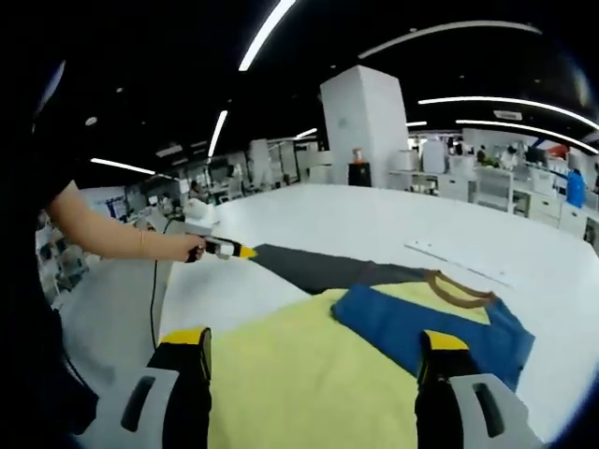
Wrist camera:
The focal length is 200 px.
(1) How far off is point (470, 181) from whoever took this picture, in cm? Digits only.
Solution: 149.2
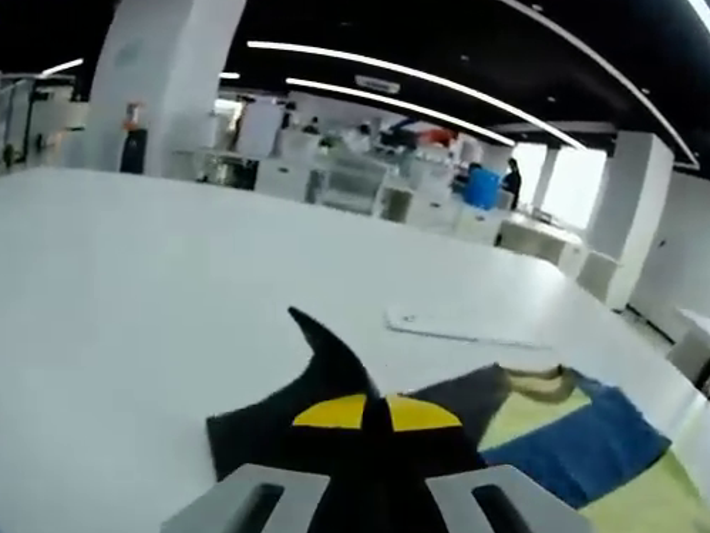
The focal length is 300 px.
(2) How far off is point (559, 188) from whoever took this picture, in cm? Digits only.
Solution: 452.7
